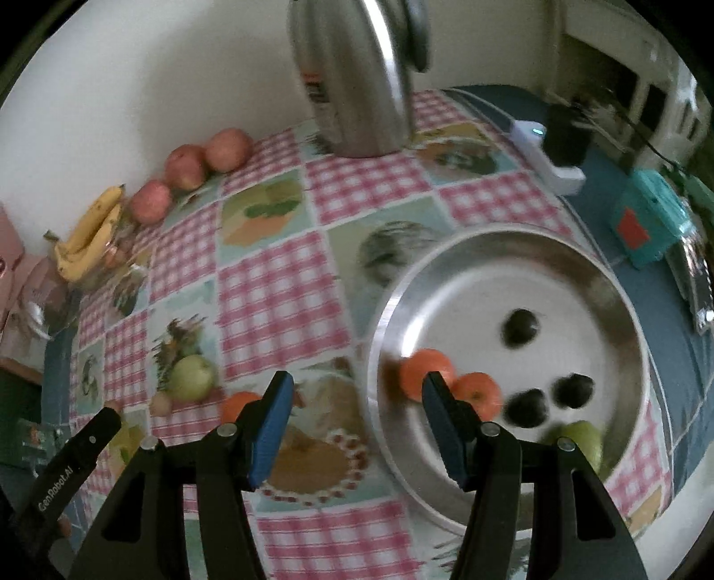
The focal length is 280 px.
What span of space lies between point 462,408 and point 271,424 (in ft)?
0.219

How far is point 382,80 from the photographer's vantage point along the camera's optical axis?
0.674 feet

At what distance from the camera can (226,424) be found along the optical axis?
0.076 metres

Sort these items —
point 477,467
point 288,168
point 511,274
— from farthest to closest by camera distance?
point 288,168, point 511,274, point 477,467

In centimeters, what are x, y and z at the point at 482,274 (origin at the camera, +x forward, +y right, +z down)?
(20.2, 10.2, -2.6)

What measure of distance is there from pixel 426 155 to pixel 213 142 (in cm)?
29.2

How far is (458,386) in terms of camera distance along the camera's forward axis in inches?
6.22

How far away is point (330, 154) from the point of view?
1.009 ft

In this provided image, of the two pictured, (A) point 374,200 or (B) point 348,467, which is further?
(A) point 374,200

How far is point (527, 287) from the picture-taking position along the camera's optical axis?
19.3 centimetres

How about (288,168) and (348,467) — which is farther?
(288,168)

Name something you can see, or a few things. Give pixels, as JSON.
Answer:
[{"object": "steel bowl", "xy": [625, 312]}]

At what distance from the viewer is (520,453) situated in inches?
2.37

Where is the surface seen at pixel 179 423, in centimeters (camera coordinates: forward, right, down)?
(20.9, -17.1, 11.4)

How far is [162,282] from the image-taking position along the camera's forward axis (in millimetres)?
281

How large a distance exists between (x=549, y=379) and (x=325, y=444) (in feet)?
0.578

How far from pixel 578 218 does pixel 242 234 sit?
1.207ft

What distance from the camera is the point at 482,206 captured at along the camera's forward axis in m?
0.232
